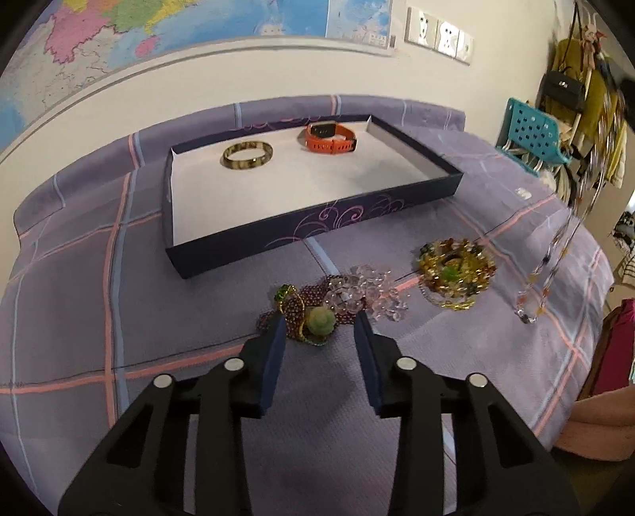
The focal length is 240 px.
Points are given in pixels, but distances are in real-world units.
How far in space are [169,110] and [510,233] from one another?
19.23 inches

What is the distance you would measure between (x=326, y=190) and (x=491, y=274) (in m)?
0.172

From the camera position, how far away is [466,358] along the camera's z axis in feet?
0.423

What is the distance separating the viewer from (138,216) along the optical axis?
0.636 ft

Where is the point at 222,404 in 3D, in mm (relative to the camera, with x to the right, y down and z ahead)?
(-28, 42, 57)

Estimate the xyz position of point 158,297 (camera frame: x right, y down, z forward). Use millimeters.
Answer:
(-112, 29, 142)

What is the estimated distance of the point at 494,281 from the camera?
0.172 metres

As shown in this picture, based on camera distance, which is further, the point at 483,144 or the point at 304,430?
the point at 483,144

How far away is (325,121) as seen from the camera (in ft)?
1.014

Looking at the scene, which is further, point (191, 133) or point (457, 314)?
point (191, 133)

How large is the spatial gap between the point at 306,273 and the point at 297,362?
0.206ft

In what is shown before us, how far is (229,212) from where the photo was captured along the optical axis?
7.91 inches

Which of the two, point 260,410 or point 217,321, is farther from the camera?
point 217,321

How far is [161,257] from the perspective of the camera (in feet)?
0.541

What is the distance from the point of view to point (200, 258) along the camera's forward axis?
0.493 feet

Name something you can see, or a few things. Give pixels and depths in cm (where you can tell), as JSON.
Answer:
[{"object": "clear crystal bracelet", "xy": [367, 288]}, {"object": "purple plaid bed cover", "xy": [99, 278]}, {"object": "green ball", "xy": [314, 314], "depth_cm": 13.4}, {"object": "tortoiseshell bangle", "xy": [247, 155]}, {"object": "dark blue tray", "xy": [318, 222], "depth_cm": 18.2}, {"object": "teal chair", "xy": [532, 135]}]

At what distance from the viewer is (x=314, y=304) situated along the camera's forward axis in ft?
0.493

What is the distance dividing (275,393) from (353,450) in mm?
52
